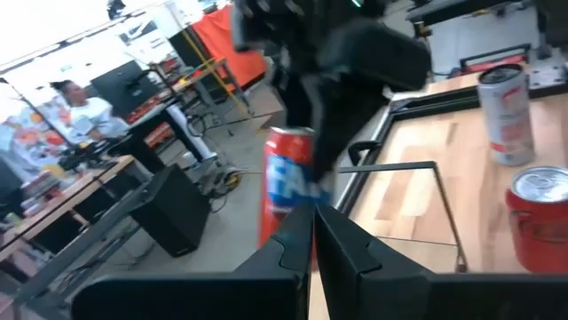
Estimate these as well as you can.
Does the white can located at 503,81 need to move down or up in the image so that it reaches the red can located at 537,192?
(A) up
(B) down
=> (B) down
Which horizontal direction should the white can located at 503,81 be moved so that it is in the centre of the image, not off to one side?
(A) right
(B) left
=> (B) left
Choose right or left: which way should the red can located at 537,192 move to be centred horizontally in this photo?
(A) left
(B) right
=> (A) left
